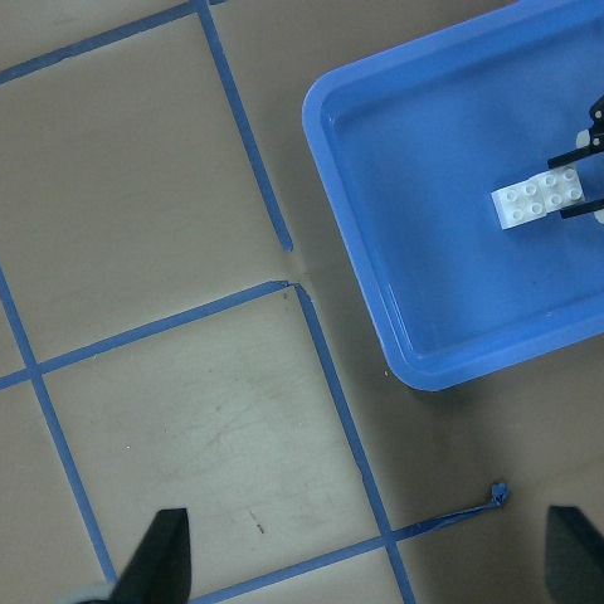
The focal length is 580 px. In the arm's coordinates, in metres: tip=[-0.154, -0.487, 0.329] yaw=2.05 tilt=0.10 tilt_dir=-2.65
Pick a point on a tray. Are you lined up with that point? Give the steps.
Tray: at (418, 128)
Going straight down, the gripper lands at: (344, 365)
Offset right in the picture ≈ 0.066 m
Offset up in the picture ≈ 0.197 m
Picture right, in the arm's axes = (cos(yaw), sin(yaw)) = (cos(2.05), sin(2.05)) = (-0.461, 0.887)
Picture up, in the arm's axes = (-sin(yaw), cos(yaw)) = (-0.887, -0.461)
Move = offset right · picture right + offset up · picture up = 0.066 · (-0.461, 0.887) + 0.197 · (-0.887, -0.461) = (-0.205, -0.032) m
Goal = tip + move = (-0.154, -0.487) + (-0.205, -0.032) = (-0.359, -0.519) m
Distance to move = √((-0.205)² + (-0.032)²) = 0.207 m
Lined up (within 0.02 m)? 0.207 ≥ 0.02, so no
